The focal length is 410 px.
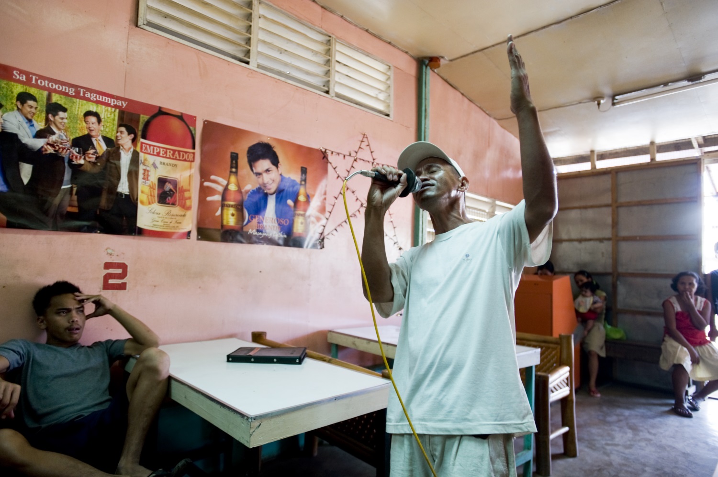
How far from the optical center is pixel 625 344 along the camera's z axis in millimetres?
4898

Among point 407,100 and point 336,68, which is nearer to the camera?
point 336,68

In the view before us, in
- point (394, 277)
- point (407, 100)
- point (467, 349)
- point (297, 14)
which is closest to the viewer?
point (467, 349)

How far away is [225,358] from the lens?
1.82 m

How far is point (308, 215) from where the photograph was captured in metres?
2.74

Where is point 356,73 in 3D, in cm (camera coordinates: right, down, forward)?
(-2, -125, 310)

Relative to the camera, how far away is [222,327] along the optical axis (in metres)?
2.33

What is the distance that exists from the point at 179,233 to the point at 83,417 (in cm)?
95

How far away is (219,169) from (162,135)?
1.12 ft

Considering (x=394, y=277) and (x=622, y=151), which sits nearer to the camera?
(x=394, y=277)

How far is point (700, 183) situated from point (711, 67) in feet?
5.74

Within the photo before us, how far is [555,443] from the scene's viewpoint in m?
3.16

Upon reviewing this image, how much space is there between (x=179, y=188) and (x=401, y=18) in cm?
203

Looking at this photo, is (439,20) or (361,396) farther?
(439,20)

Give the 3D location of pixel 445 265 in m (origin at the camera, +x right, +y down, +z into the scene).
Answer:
(0.24, 0.08, 1.15)

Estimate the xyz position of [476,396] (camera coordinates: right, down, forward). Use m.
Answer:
(0.28, 0.39, 0.99)

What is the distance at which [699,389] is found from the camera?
179 inches

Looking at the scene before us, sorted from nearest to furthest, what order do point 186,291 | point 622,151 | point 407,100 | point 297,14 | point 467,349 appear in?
point 467,349, point 186,291, point 297,14, point 407,100, point 622,151

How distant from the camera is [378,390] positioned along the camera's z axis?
1417 mm

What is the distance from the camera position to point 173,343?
2123 millimetres

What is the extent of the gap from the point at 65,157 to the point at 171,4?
1.00m

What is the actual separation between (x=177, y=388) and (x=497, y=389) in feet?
3.69

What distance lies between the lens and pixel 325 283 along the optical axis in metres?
2.86
